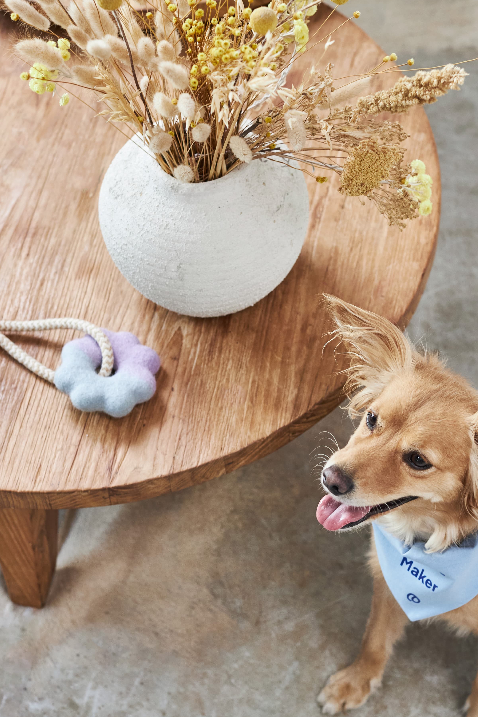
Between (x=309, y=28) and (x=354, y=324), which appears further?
(x=309, y=28)

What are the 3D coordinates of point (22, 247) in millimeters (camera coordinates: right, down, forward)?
(-365, -188, 1471)

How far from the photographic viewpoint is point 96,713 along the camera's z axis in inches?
66.8

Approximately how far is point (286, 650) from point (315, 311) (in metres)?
0.76

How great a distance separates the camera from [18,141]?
5.24ft

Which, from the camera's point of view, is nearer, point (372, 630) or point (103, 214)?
point (103, 214)

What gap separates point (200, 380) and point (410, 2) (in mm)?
1902

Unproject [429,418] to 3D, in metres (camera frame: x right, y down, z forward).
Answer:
(0.25, 0.08, 1.12)

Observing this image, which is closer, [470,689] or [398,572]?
[398,572]

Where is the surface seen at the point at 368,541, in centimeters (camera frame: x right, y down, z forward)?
(29, 40, 189)

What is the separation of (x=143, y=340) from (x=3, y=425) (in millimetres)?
247

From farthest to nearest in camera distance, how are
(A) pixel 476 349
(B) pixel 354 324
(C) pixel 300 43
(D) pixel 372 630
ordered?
1. (A) pixel 476 349
2. (D) pixel 372 630
3. (B) pixel 354 324
4. (C) pixel 300 43

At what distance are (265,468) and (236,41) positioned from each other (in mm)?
1052

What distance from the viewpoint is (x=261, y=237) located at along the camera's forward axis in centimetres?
122

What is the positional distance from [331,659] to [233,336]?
2.51ft

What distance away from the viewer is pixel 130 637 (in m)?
1.78

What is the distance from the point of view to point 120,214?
4.02 ft

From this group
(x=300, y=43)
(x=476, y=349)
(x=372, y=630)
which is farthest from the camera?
(x=476, y=349)

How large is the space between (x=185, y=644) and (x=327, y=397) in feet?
2.40

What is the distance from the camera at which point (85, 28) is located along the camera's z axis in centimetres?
99

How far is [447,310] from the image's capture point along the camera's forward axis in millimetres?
2177

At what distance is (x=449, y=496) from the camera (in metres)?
1.17

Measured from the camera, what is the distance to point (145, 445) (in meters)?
1.28
